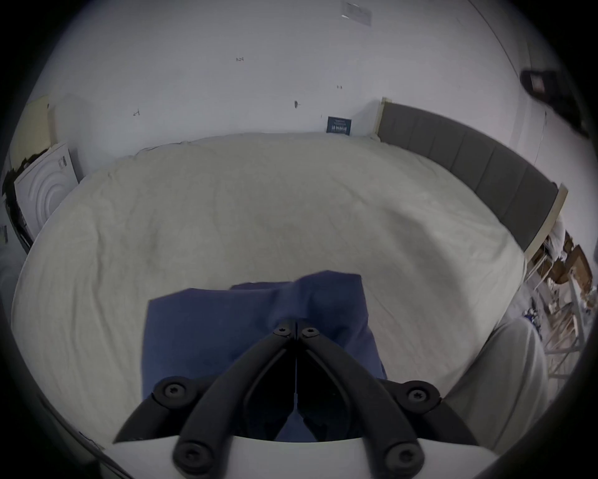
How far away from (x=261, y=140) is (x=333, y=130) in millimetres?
596

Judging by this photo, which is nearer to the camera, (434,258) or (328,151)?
(434,258)

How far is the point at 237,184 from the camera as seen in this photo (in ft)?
1.204

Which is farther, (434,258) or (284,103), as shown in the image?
(284,103)

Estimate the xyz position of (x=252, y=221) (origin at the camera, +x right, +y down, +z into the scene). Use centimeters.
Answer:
(-7.7, -3.1, 28.0)

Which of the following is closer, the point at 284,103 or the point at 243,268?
the point at 243,268

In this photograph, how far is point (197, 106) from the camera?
27.43 inches

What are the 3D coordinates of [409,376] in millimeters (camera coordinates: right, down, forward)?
(121, 150, 132)

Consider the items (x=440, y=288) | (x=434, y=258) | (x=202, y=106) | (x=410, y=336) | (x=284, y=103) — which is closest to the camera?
(x=410, y=336)

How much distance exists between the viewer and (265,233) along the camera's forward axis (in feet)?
0.869

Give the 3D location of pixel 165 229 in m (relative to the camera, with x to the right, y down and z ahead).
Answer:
(-0.228, -0.019, 0.246)

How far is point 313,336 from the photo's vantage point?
3.32 inches

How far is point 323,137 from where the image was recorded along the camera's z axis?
33.88 inches

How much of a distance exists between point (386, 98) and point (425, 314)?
1.325 metres

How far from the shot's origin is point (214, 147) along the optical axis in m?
0.601

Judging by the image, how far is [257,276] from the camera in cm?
21.0

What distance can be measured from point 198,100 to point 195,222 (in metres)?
0.936

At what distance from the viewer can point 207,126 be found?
2.609 ft

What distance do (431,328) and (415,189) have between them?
1.396 feet

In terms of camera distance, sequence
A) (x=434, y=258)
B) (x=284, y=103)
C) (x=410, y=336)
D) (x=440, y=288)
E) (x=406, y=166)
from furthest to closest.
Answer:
(x=284, y=103) → (x=406, y=166) → (x=434, y=258) → (x=440, y=288) → (x=410, y=336)

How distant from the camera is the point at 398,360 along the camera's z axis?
147 mm

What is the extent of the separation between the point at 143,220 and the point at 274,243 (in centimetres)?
26.7

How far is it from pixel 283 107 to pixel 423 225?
992 millimetres
